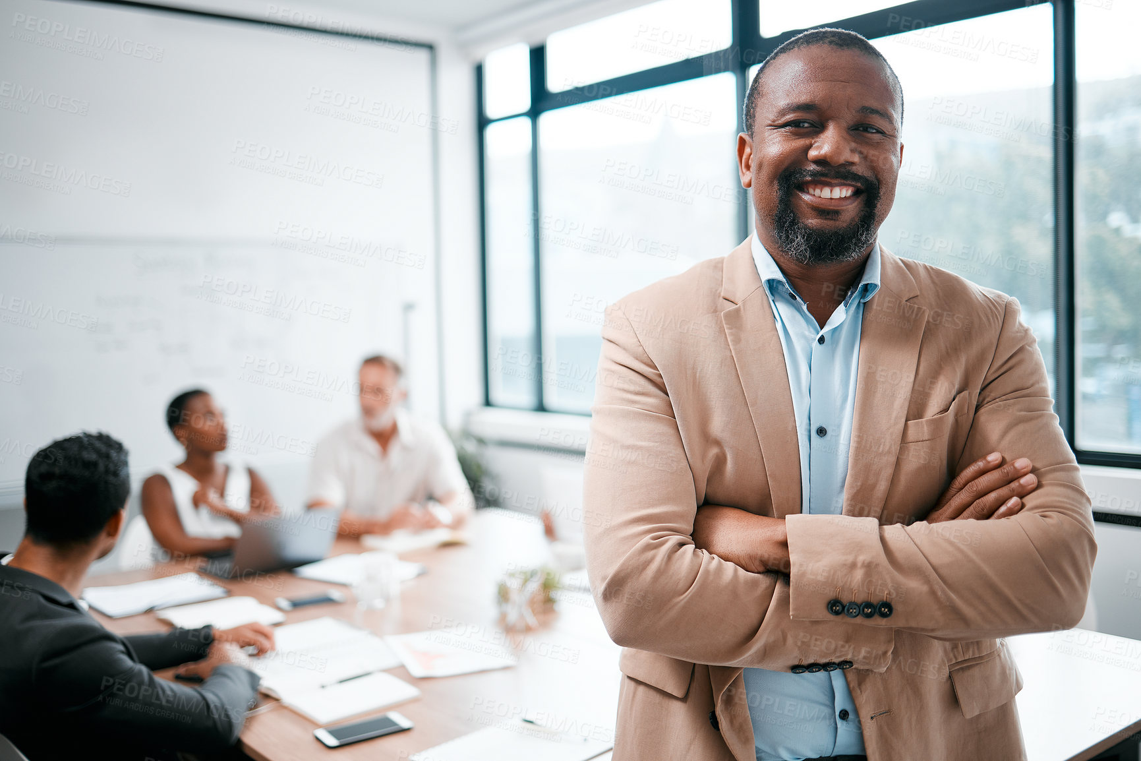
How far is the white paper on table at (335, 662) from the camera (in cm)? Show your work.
Opposite edges: (255, 672), (381, 639)
Physical size ≈ 34.0 cm
Size in pixels = sqrt((381 - 255)^2 + (672 - 639)^2) = 130 px
Focal length ≈ 850 px
Distance from the camera = focal length * physical size / size in pixels = 850 * 34.0 / 130 = 222.3 cm
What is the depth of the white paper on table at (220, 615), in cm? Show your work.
Opposite edges: (162, 619), (276, 608)
Physical size ≈ 34.8 cm
Size in pixels = sqrt((276 - 162)^2 + (619 - 608)^2) = 115 px
Distance from the camera = focal length * physical size / size in pixels = 850 * 34.8 / 115 = 257.2 cm
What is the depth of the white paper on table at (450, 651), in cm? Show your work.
Opposite edges: (385, 637), (515, 661)
Physical size ≈ 34.8 cm
Size in pixels = sqrt((515 - 385)^2 + (661 - 637)^2) = 132 px
Distance from the camera = focal length * physical size / size in pixels = 850 * 34.8 / 132 = 224.1 cm
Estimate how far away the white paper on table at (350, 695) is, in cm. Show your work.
Opposite edges: (281, 700), (419, 691)
Physical size ≈ 32.0 cm
Size in pixels = sqrt((419 - 281)^2 + (700 - 691)^2) = 138 px
Distance from the camera = focal length * physical size / size in pixels = 850 * 32.0 / 138 = 197.1 cm
